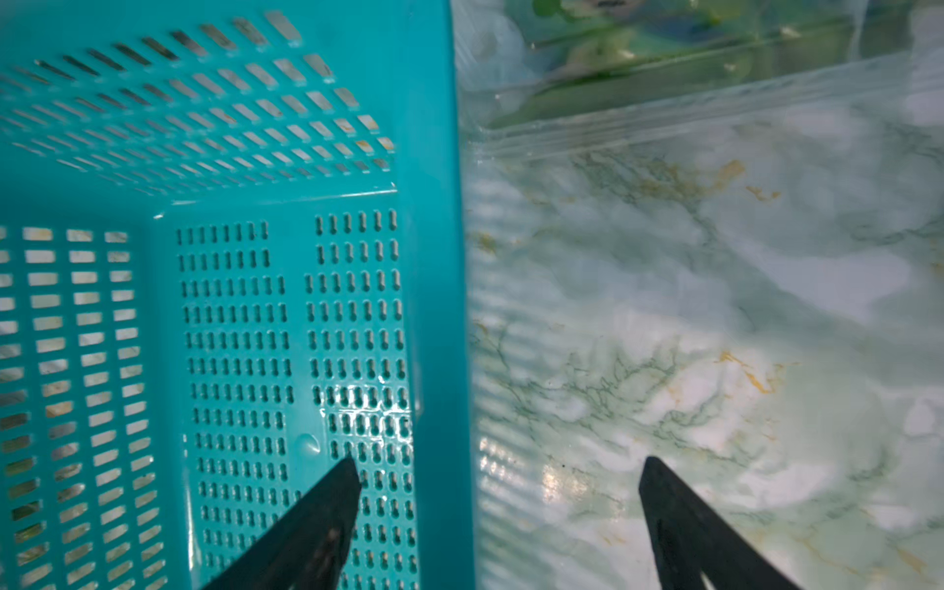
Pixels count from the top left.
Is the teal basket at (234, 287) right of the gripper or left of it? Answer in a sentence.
From the hand's current position, the teal basket at (234, 287) is to the left.

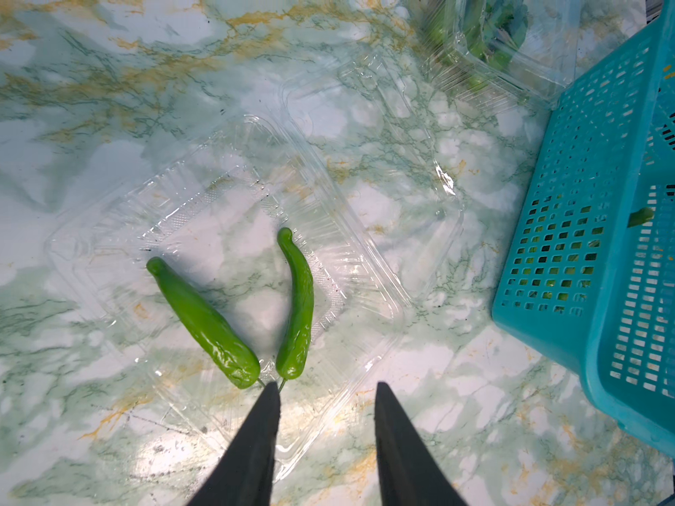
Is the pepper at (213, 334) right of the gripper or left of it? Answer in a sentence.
From the hand's current position, the pepper at (213, 334) is to the left.

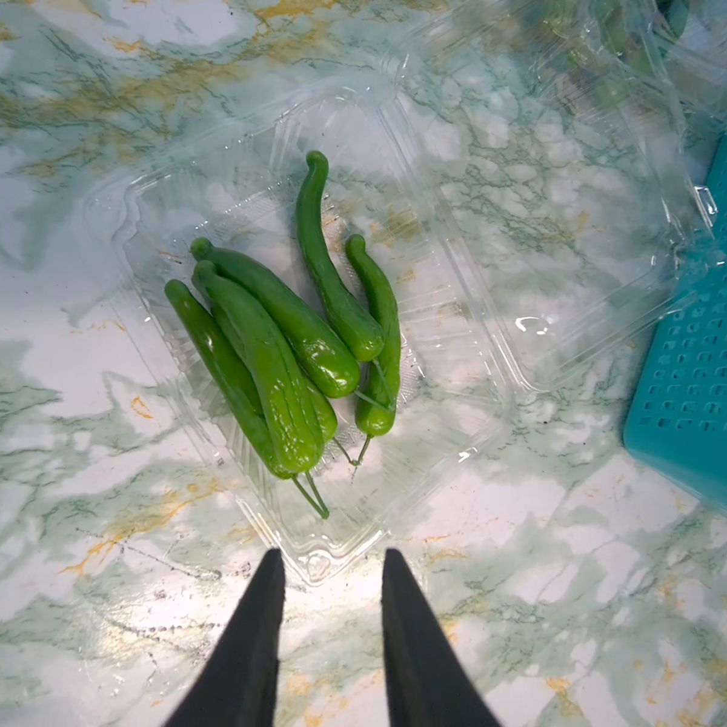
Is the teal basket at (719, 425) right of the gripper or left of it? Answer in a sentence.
From the hand's current position, the teal basket at (719, 425) is to the right.

